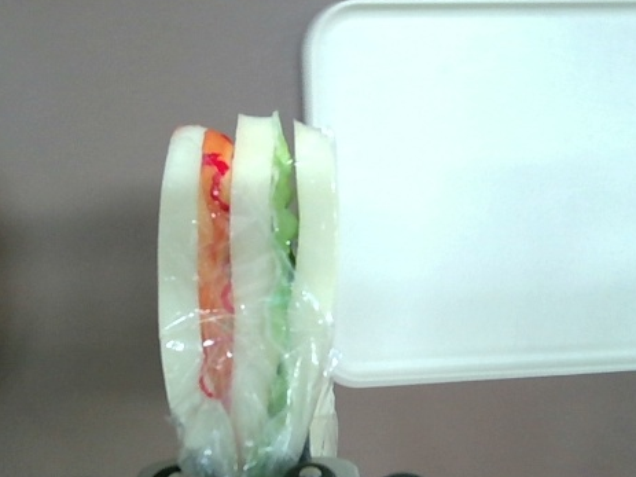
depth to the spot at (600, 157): 14.9 inches.
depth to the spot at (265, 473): 4.6 inches.
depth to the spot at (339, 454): 16.3 inches.
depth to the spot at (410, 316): 15.5 inches.
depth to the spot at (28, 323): 15.1 inches.
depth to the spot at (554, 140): 14.8 inches.
